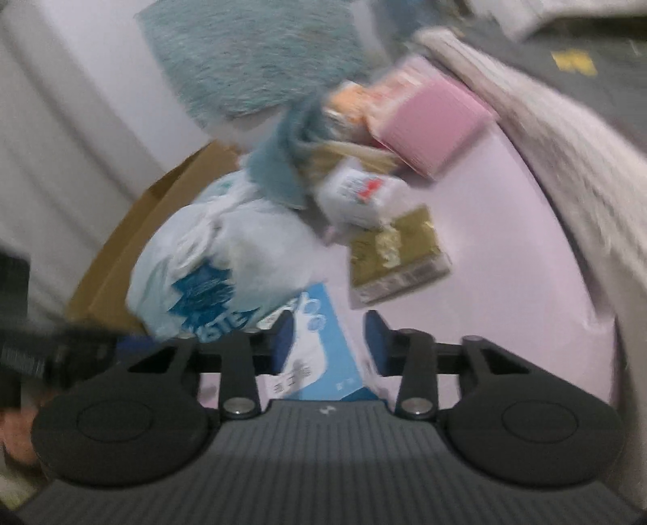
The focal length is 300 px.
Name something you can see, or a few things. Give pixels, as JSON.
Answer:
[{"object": "cardboard box", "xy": [162, 218]}]

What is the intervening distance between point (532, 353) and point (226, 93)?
2.242 m

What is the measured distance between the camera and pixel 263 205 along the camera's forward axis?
1.020 feet

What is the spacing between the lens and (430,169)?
294 mm

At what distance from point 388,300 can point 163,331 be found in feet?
0.773

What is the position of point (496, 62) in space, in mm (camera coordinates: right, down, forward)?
(230, -245, 304)

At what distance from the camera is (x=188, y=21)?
150.2cm

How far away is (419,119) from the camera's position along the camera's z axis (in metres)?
0.300

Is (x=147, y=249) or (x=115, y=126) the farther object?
(x=115, y=126)

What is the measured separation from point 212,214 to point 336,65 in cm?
184.9

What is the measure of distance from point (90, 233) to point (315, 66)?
5.761ft

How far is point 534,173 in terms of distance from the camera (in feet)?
0.770

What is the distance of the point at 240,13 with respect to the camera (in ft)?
4.892

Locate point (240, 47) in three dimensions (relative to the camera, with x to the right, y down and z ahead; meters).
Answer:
(-0.573, -1.325, 1.653)

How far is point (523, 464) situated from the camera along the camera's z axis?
33mm

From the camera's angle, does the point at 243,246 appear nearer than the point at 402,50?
Yes

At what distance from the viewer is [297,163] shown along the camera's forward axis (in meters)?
0.285

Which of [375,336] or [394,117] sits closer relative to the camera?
[375,336]
